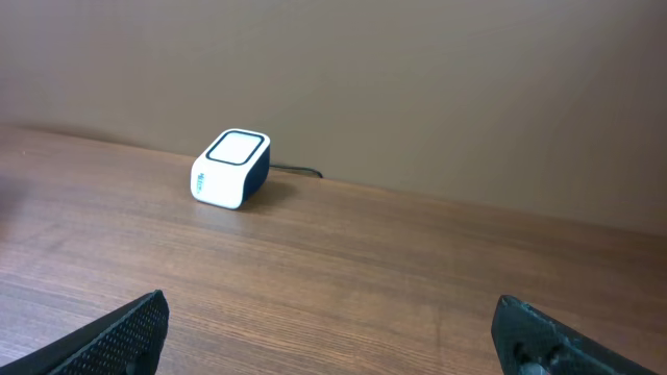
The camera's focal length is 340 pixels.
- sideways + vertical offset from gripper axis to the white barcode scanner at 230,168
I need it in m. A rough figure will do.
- It's 0.15 m to the left and 0.11 m down.
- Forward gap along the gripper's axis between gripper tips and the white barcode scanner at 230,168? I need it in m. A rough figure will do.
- 0.39 m from the fingertips.
